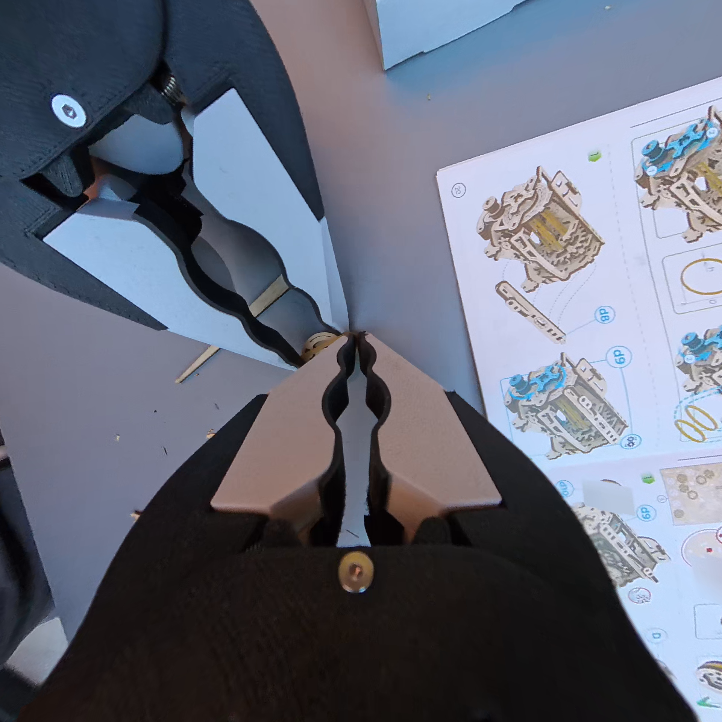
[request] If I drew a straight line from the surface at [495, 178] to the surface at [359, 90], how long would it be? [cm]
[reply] roughly 7.7 cm
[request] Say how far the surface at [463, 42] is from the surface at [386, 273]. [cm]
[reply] Around 10.4 cm.
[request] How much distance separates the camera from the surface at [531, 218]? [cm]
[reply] About 13.9 cm from the camera.
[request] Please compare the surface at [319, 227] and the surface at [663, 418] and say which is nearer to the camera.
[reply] I'd say the surface at [319, 227].
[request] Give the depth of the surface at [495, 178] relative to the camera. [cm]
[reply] Roughly 13.9 cm.
